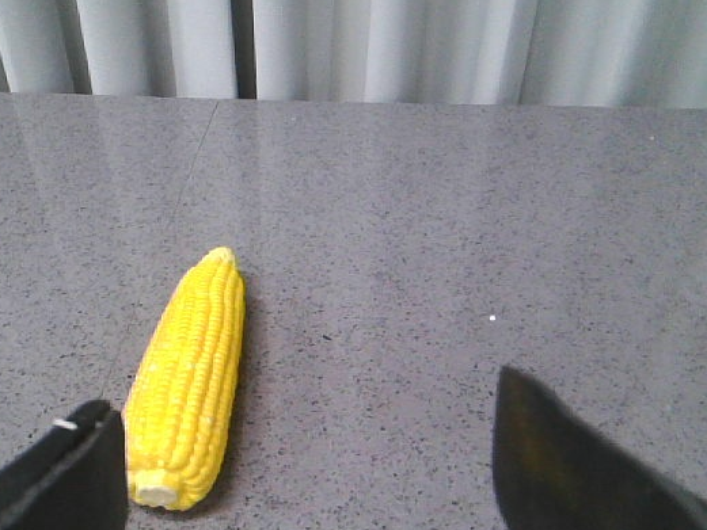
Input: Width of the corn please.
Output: 4.8 centimeters
